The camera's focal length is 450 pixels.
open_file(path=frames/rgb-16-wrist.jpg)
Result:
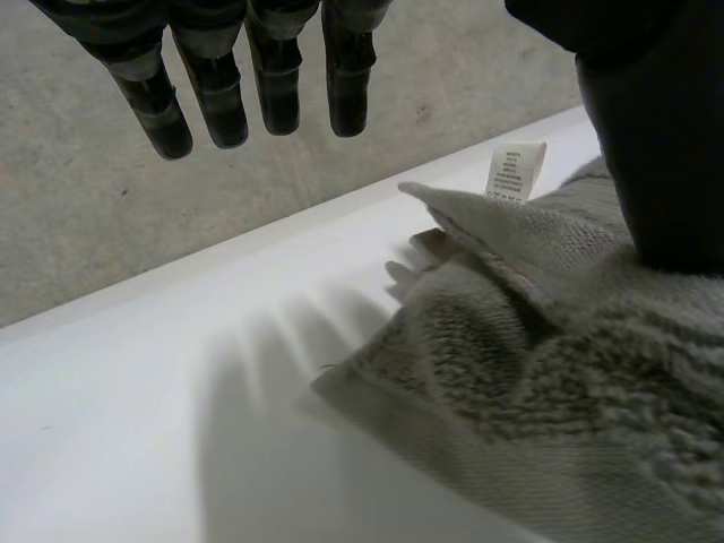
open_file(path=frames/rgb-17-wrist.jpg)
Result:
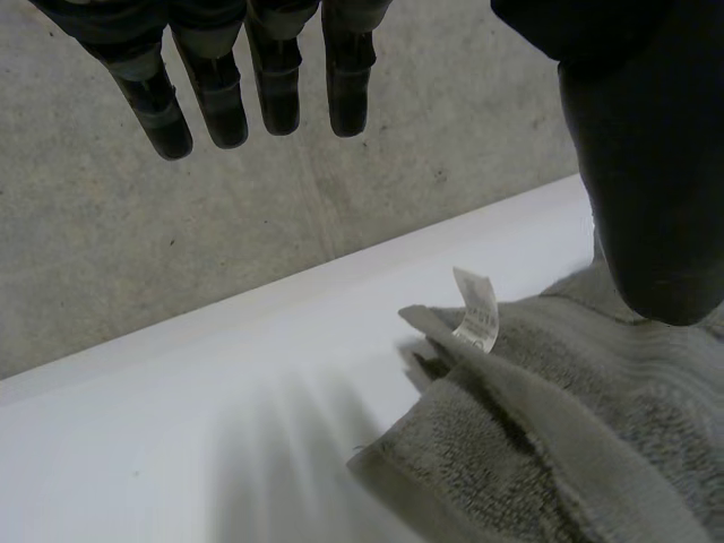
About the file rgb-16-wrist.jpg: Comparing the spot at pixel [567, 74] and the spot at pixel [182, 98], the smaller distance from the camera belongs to the spot at pixel [182, 98].
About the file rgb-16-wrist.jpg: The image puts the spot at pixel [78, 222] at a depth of 52.9 cm.
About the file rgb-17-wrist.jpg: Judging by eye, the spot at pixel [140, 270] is 60.3 cm from the camera.
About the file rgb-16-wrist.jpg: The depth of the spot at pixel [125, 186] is 53.9 cm.
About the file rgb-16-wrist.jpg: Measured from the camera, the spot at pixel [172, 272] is 50.6 cm away.
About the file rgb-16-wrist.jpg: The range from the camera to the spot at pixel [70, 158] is 51.3 cm.
